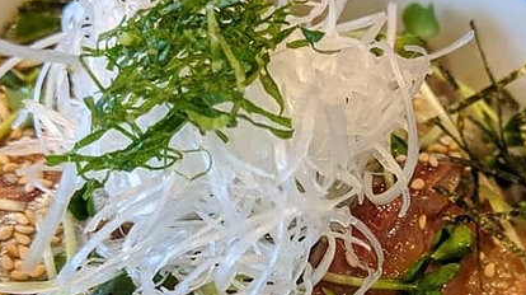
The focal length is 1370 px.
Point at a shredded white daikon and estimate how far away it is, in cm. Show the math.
Pixel: (240, 171)
Edge pixels: (57, 182), (412, 121)
Apparent size = sqrt((412 - 57)**2 + (182 - 121)**2) = 360 px
Physical size ~ 6.2 cm
Depth = focal length * physical size / apparent size = 1370 * 6.2 / 360 = 23.6 cm
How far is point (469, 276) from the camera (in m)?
0.261
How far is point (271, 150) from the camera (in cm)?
23.5
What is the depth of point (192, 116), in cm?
22.6
